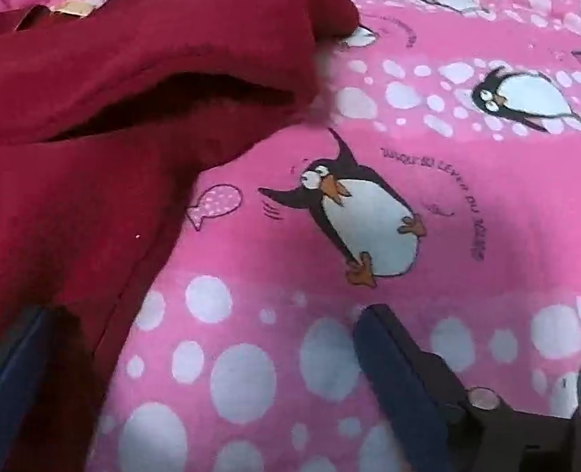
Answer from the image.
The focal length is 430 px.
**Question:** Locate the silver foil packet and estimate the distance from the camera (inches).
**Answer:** no silver foil packet in view

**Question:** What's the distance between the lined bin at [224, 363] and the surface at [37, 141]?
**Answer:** no lined bin visible

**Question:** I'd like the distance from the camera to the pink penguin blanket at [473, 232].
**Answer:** 5 inches

